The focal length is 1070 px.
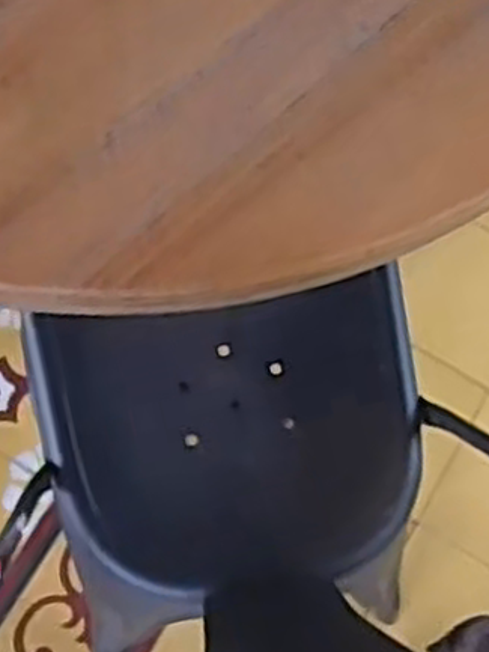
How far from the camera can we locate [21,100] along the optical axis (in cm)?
69.2

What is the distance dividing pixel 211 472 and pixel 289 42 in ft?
1.31

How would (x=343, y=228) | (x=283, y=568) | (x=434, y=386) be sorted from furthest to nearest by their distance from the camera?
1. (x=434, y=386)
2. (x=283, y=568)
3. (x=343, y=228)

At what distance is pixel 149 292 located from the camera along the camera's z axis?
670mm

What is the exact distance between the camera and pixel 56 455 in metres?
0.94

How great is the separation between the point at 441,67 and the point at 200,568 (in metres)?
0.47

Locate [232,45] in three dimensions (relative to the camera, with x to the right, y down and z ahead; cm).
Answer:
(-0.8, -18.6, 70.4)

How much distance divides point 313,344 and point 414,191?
12.14 inches

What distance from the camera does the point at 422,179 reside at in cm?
70.1

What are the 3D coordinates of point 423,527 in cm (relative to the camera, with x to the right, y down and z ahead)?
(22.7, 25.5, 138.2)

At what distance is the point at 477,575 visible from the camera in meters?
1.36

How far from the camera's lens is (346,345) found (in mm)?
982

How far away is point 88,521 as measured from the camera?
36.48 inches

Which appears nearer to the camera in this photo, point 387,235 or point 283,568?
point 387,235

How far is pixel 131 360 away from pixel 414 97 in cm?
37.6

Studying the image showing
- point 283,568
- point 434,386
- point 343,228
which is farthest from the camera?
point 434,386

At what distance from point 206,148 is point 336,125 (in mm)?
87

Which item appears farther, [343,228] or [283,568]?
[283,568]

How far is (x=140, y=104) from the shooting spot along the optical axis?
69.2 cm

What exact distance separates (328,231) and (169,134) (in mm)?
120

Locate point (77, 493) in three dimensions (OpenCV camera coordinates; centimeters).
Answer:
(-14.4, 14.3, 92.7)

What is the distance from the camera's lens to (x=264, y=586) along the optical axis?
0.93 m

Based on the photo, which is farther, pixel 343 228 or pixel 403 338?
pixel 403 338
